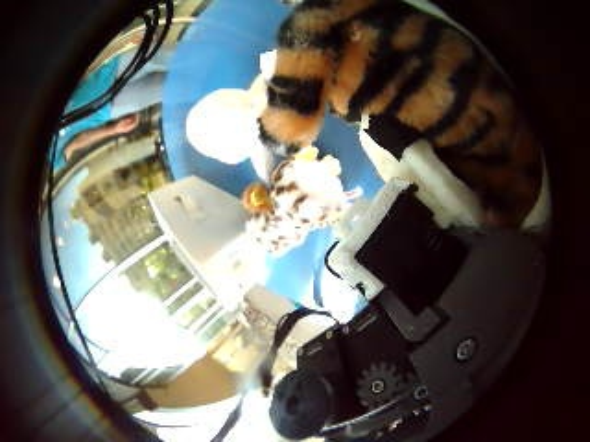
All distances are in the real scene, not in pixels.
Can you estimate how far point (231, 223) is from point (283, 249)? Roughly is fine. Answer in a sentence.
The direct distance between point (283, 249) and point (231, 223) works out to 11 cm.
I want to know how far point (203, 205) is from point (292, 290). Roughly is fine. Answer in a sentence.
The distance of point (203, 205) from point (292, 290) is about 33 cm.
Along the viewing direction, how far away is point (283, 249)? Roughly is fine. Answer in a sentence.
Relative to the camera, point (283, 249) sits at a depth of 19 cm.
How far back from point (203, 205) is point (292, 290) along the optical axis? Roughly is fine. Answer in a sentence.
Behind point (203, 205), at a greater camera distance, sits point (292, 290), by 13 cm.
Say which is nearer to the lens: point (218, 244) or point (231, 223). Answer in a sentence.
Comparing point (218, 244) and point (231, 223), the smaller distance from the camera belongs to point (218, 244).
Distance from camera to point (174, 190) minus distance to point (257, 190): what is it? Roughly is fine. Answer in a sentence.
Behind point (257, 190), at a greater camera distance, sits point (174, 190), by 16 cm.
